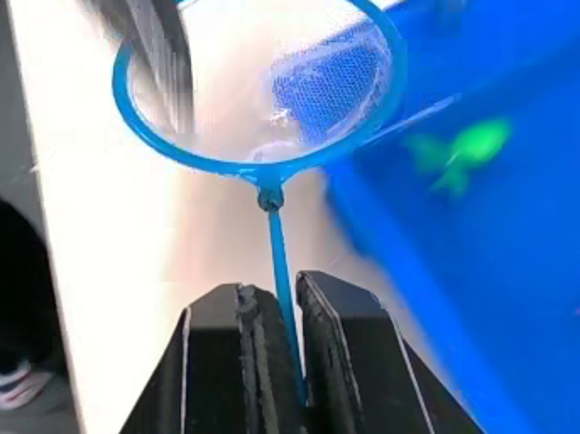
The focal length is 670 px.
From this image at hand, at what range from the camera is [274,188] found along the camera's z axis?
0.150 meters

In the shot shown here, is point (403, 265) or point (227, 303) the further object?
point (403, 265)

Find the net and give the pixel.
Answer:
(261, 78)

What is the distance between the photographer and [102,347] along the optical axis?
324mm

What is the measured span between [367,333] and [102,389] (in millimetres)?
267

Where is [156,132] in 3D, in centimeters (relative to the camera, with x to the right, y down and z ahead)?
(-3.1, -1.9, 15.3)

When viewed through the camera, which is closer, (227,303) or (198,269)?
(227,303)

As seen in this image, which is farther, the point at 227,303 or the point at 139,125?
the point at 139,125

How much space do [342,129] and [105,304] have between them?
0.705 feet

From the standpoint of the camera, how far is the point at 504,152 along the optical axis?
290 mm

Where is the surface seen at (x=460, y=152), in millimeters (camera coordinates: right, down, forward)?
(71, -27, 285)

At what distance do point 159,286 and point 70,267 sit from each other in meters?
0.061

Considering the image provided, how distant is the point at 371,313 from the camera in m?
0.075

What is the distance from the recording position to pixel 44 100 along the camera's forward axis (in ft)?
1.556

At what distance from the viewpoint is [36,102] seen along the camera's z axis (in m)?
0.484

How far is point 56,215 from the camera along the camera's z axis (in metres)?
0.384

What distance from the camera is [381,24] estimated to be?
0.579 feet

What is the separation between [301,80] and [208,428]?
5.02 inches
